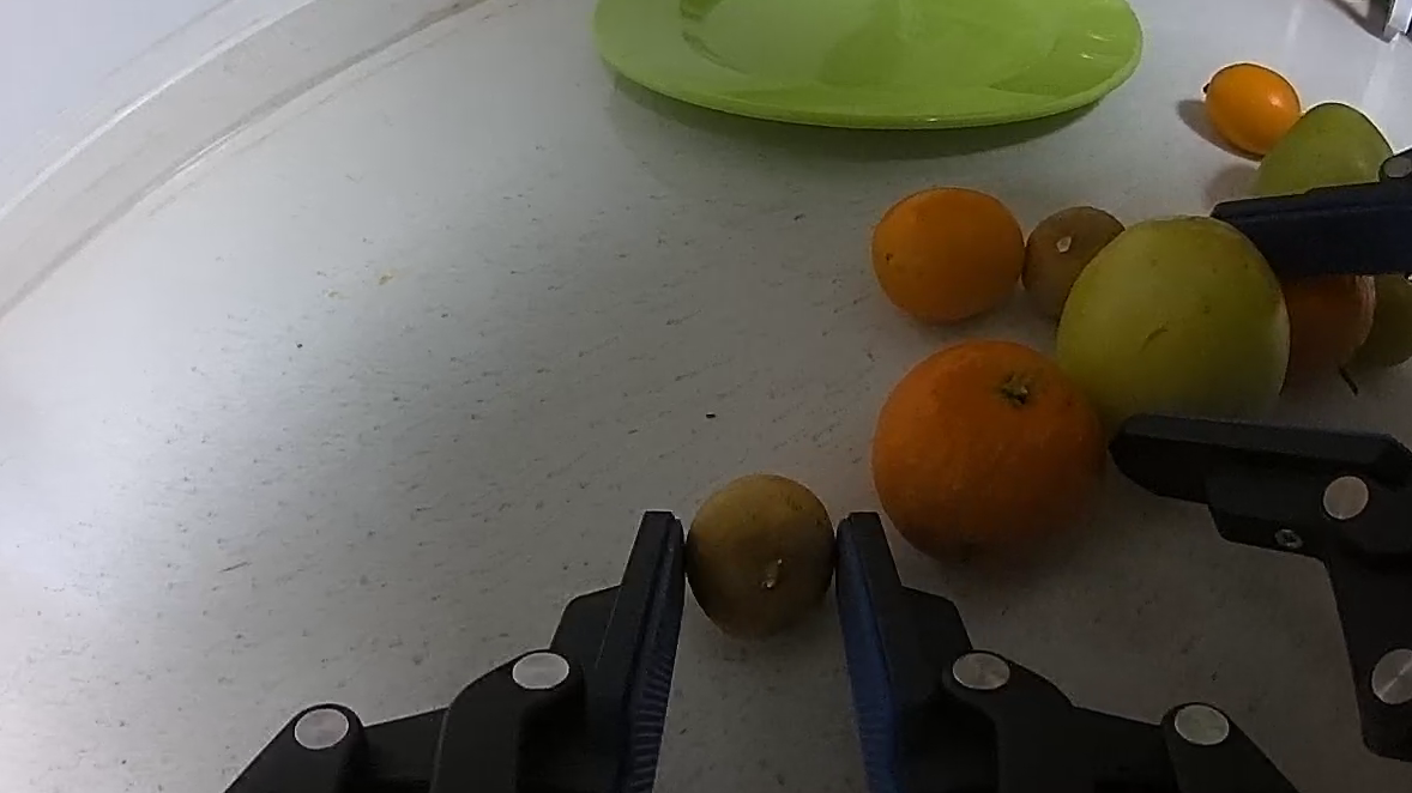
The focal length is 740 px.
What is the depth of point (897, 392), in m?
0.128
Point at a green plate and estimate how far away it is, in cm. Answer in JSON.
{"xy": [830, 22], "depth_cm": 28.1}
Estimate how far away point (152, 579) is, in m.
0.135
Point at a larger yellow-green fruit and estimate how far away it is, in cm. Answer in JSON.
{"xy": [1176, 319], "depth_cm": 11.3}
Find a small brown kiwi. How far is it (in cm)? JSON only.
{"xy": [764, 530], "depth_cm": 11.5}
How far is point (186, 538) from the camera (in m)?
0.143
